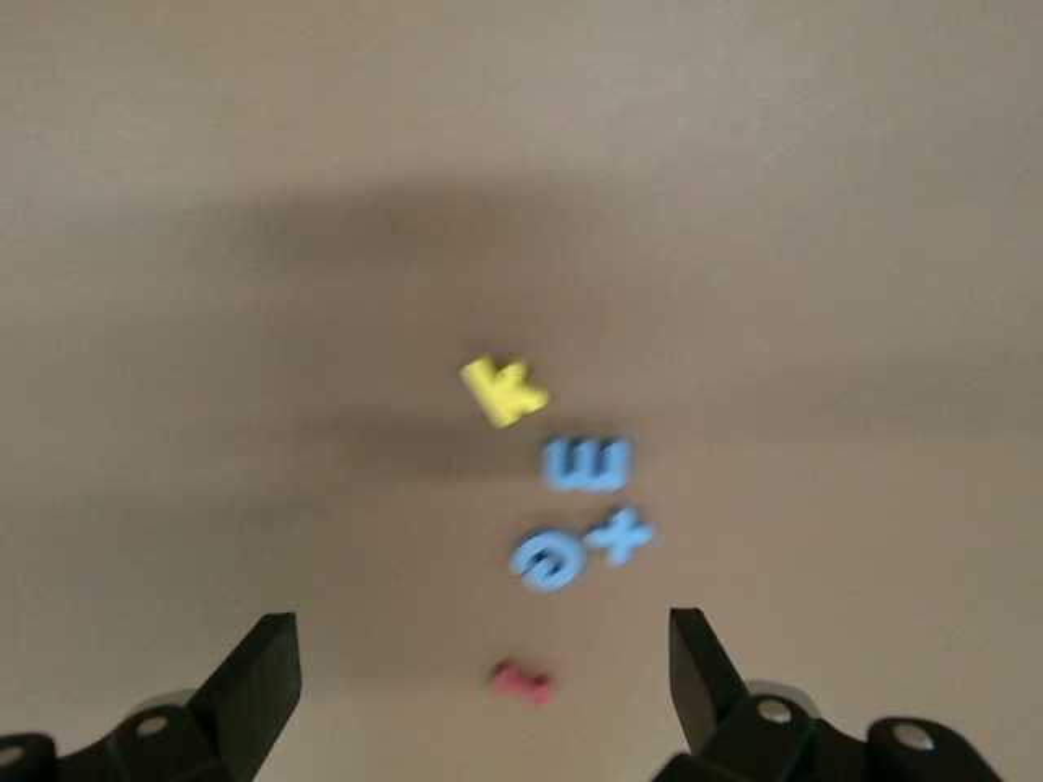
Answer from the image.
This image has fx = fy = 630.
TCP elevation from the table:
0.14 m.
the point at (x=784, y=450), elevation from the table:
0.00 m.
